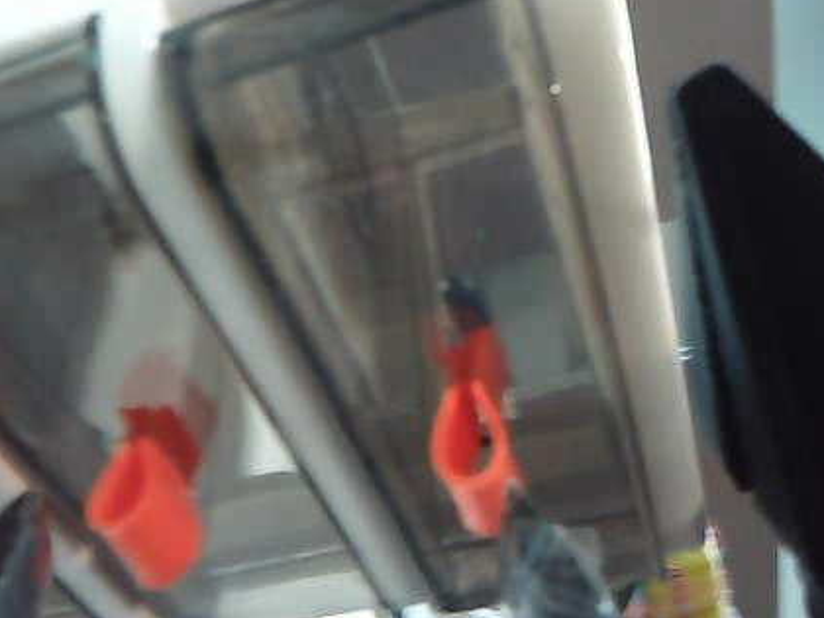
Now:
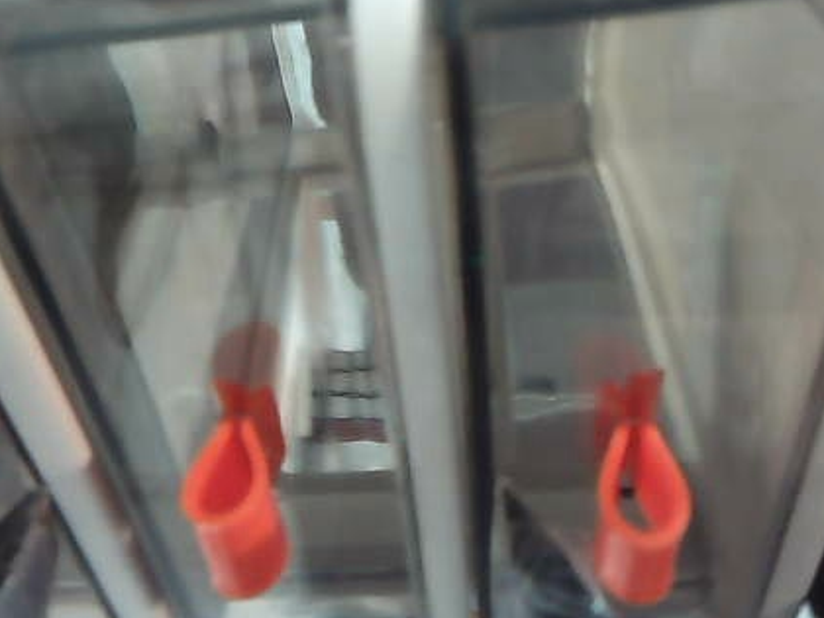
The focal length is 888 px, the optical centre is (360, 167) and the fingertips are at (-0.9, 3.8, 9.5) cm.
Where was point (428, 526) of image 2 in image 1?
[337, 506]
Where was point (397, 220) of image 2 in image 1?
[188, 250]
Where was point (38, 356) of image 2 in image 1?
out of view
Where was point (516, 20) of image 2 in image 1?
[245, 72]
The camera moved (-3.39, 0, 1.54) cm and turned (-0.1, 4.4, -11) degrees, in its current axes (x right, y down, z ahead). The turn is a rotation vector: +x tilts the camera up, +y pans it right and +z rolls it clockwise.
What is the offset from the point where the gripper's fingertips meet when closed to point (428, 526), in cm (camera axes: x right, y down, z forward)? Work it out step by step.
Match in image 1: (337, 506)
Lens distortion: small
Corrected for the turn = (337, 506) rotated by (0.1, -4.4, 11) degrees = (204, 490)
Disparity in x = 204 - 428 = -224 px
Pixels from centre = 204 - 360 = -156 px
Depth = (focal length * move right - pixels from centre * move ahead) / disparity = (888 * (-3.39) - (-156) * 1.54) / (-224) = (-3010.32 - (-240.24)) / (-224) = -2770.08 / (-224) = 12.4 cm
Right of the camera = (x - centre x) * depth / focal length = (428 - 360) * 12.4 / 888 = 0.9 cm
Down from the camera = (y - centre y) * depth / focal length = (526 - 167) * 12.4 / 888 = 5.0 cm
Offset = (right, down, depth) - fingertips = (0.9, 5.0, 12.4) - (-0.9, 3.8, 9.5) = (1.8, 1.2, 2.9) cm
Would closing now pinch that exact spot? no
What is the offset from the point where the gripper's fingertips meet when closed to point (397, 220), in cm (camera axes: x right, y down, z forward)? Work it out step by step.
Match in image 1: (188, 250)
Lens distortion: small
Corrected for the turn = (188, 250) rotated by (0.1, -4.4, 11) degrees = (104, 208)
Disparity in x = 104 - 397 = -293 px
Pixels from centre = 104 - 360 = -256 px
Depth = (focal length * move right - pixels from centre * move ahead) / disparity = (888 * (-3.39) - (-256) * 1.54) / (-293) = (-3010.32 - (-394.24)) / (-293) = -2616.08 / (-293) = 8.9 cm
Right of the camera = (x - centre x) * depth / focal length = (397 - 360) * 8.9 / 888 = 0.4 cm
Down from the camera = (y - centre y) * depth / focal length = (220 - 167) * 8.9 / 888 = 0.5 cm
Offset = (right, down, depth) - fingertips = (0.4, 0.5, 8.9) - (-0.9, 3.8, 9.5) = (1.3, -3.3, -0.6) cm
Would closing now pinch that exact spot? no
